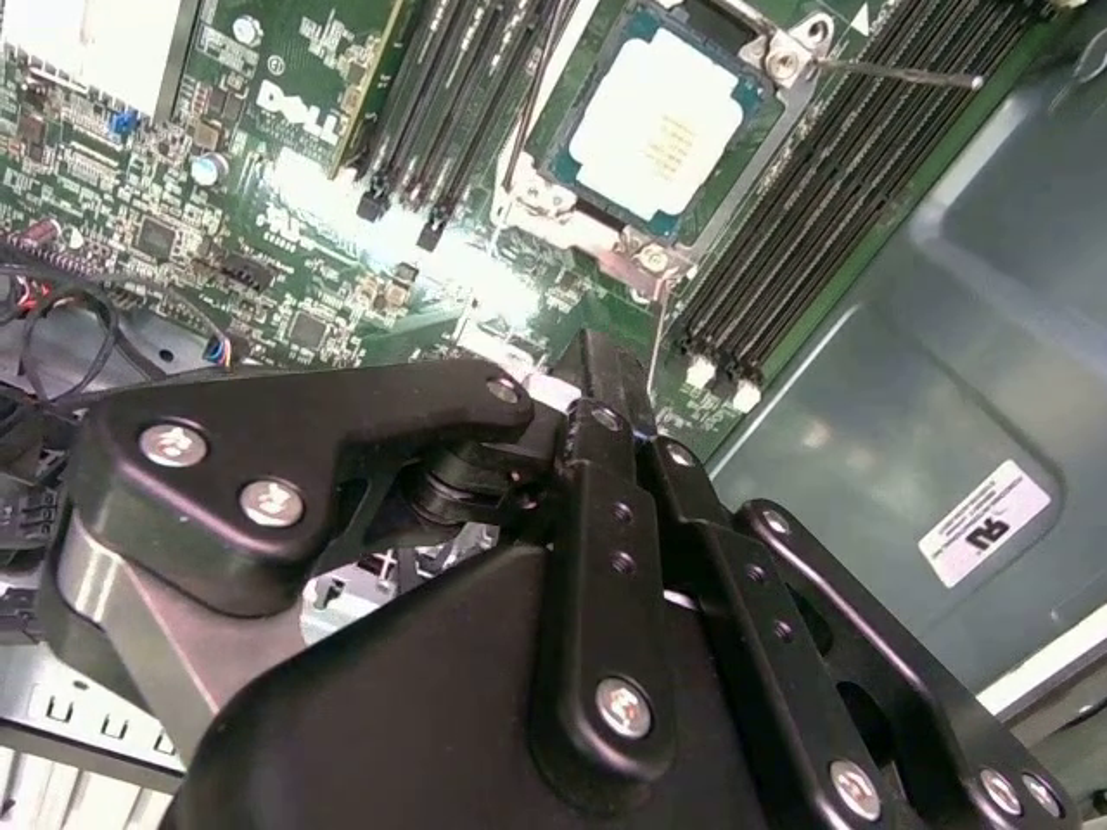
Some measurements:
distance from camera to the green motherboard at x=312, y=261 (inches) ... 10
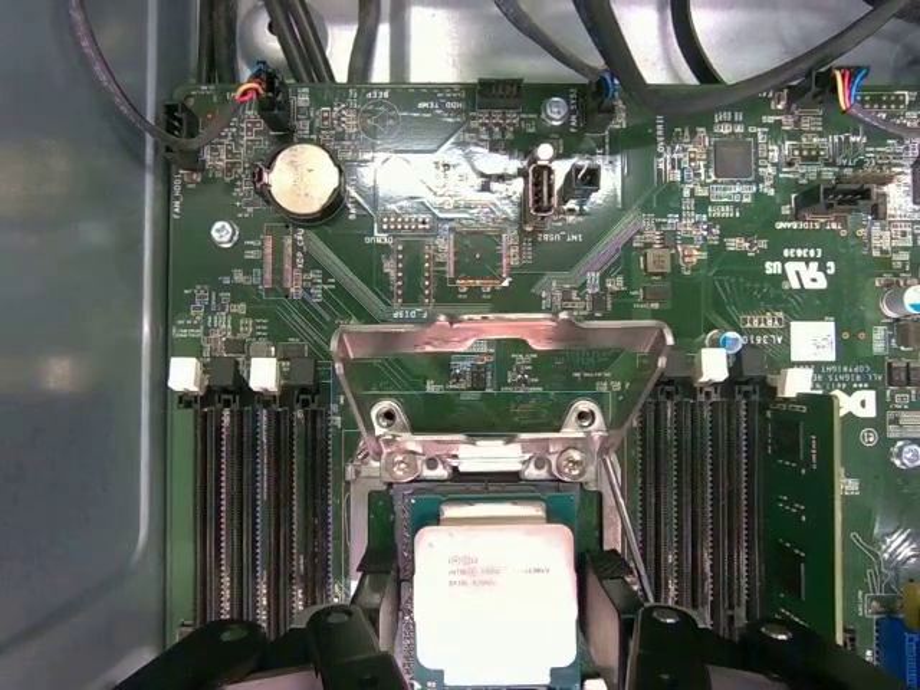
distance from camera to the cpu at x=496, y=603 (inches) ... 6
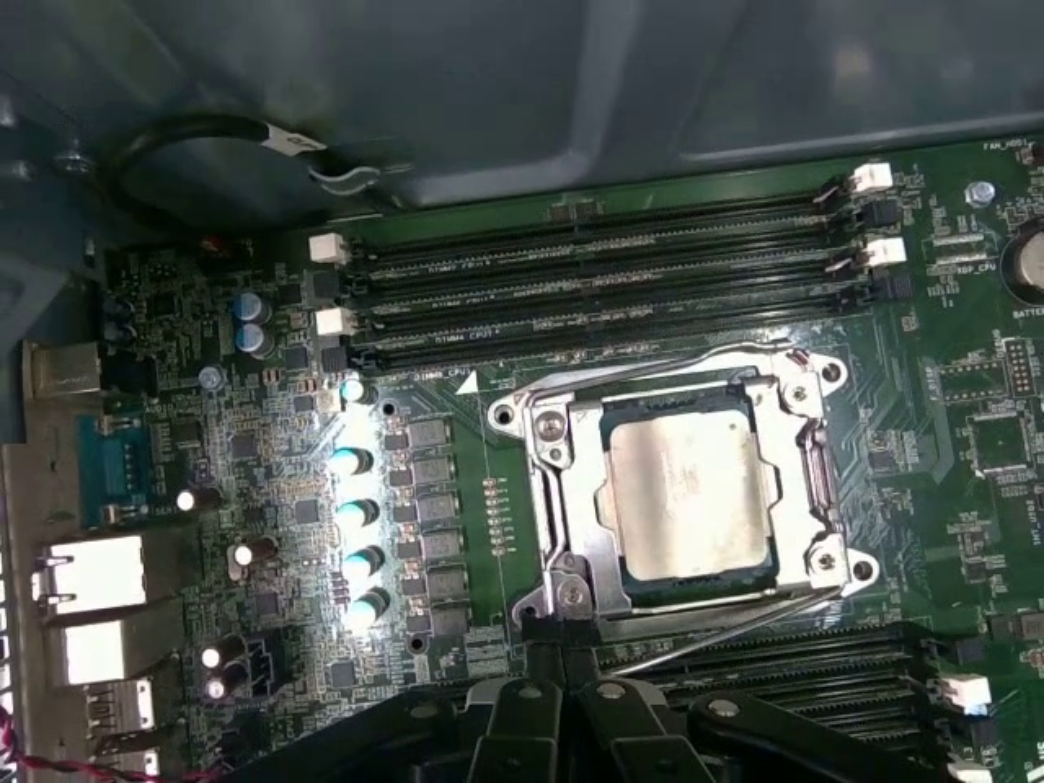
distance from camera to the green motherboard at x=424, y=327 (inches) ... 7
